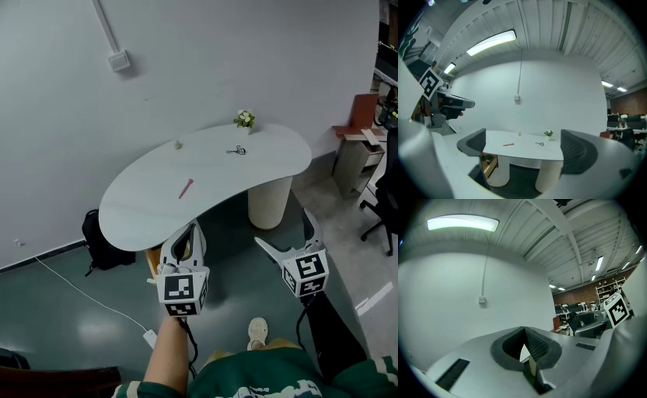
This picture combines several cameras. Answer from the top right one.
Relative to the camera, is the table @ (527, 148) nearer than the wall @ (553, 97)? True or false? true
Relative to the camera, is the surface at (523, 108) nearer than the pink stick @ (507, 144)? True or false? false
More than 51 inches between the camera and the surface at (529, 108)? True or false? false
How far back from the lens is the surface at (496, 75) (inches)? Its depth is about 48.9 inches.
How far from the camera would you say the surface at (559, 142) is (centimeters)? Looks like 55.5 centimeters.
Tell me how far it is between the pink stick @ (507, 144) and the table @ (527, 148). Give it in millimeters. It's about 197 millimeters.
